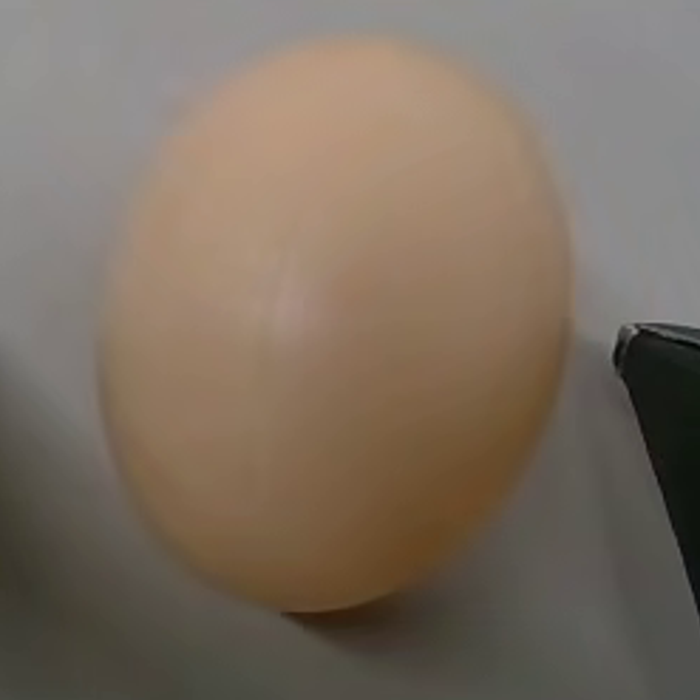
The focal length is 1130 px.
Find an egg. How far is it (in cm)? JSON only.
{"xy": [335, 330], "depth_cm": 8.3}
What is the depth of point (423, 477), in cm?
8.6
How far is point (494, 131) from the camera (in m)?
0.095
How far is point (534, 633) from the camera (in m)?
0.102
